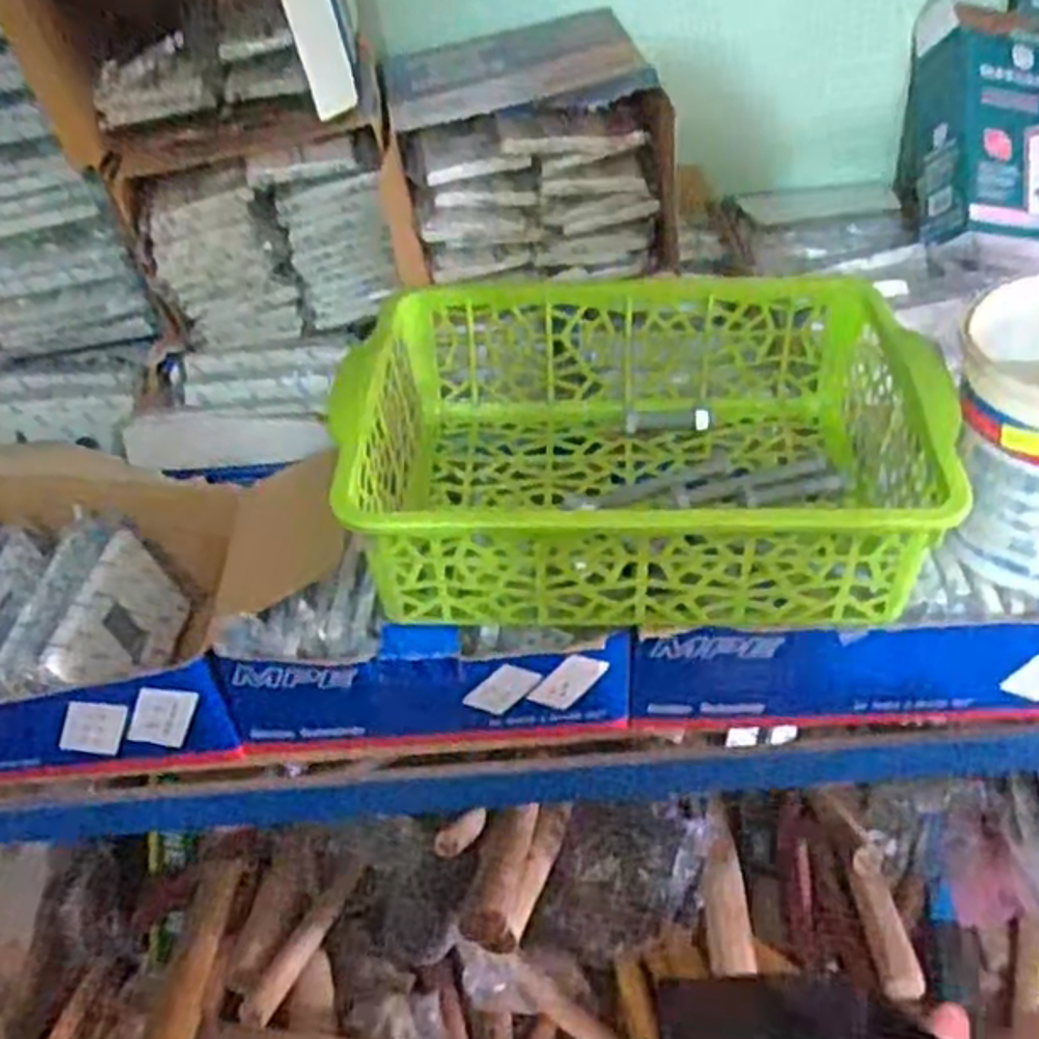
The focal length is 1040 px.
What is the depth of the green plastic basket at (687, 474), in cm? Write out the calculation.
Endpoints: (332, 482), (970, 482)
True size ≈ 35.0 cm
Apparent size = 970 − 332 = 638 px
Depth = focal length × true size ÷ apparent size = 1040 × 35.0 ÷ 638 = 57.1 cm
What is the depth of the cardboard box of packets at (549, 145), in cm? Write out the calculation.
Endpoints: (389, 143), (676, 142)
True size ≈ 20.1 cm
Apparent size = √((676 − 389)² + (143 − 142)²) = 287 px
Depth = focal length × true size ÷ apparent size = 1040 × 20.1 ÷ 287 = 72.8 cm
